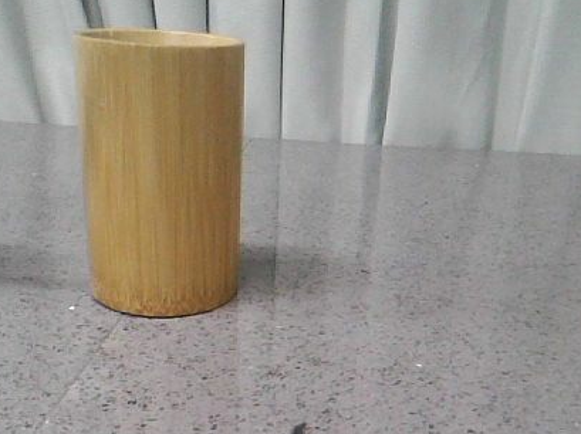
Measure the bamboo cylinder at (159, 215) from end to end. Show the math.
Physical size ≈ 14.8 cm
Endpoints: (159, 31), (159, 315)
Size in the image = 315 - 31 = 284 px
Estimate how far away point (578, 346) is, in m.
0.34
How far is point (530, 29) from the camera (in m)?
0.68
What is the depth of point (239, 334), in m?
0.34
